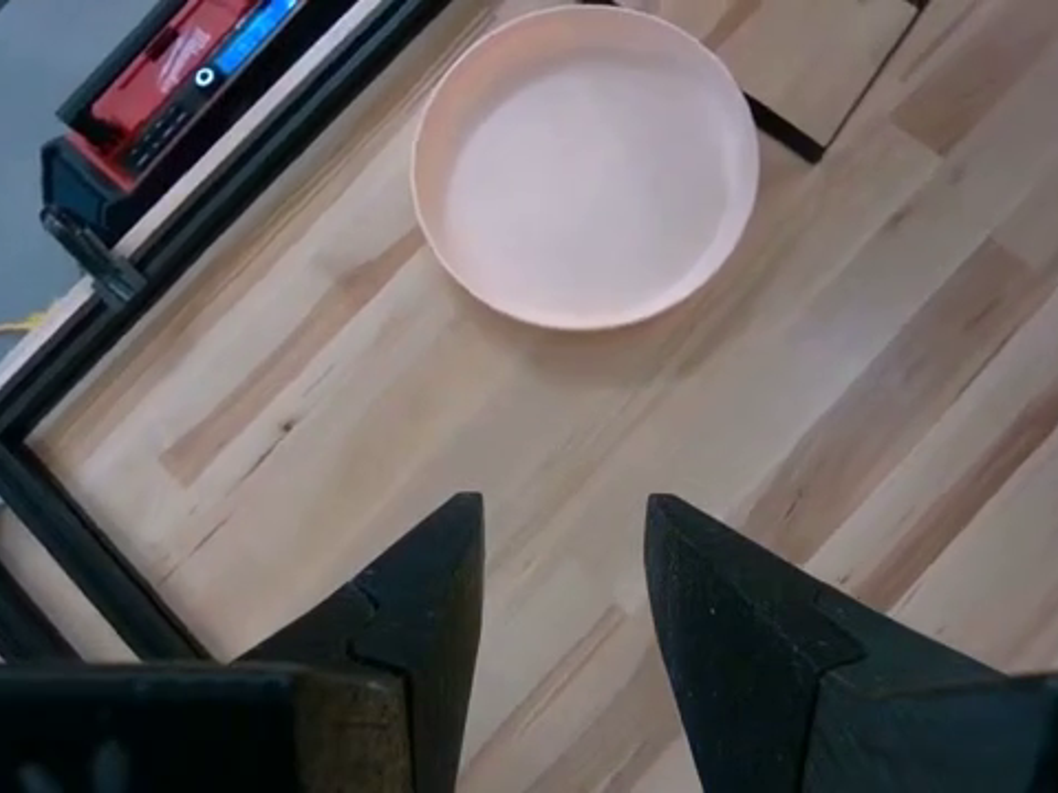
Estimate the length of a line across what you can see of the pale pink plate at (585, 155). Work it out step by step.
True size ≈ 18.7 cm
Edges: (413, 168), (757, 168)
Size in the image = 757 − 413 = 344 px
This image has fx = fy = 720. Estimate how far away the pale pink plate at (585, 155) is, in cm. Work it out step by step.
Distance from the camera = focal length × true size ÷ size in the image = 720 × 18.7 ÷ 344 = 39.1 cm
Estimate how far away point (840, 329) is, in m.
0.38
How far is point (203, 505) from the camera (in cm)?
39.7
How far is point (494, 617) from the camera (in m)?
0.37
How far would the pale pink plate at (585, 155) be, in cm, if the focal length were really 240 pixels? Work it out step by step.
Distance from the camera = focal length × true size ÷ size in the image = 240 × 18.7 ÷ 344 = 13.0 cm
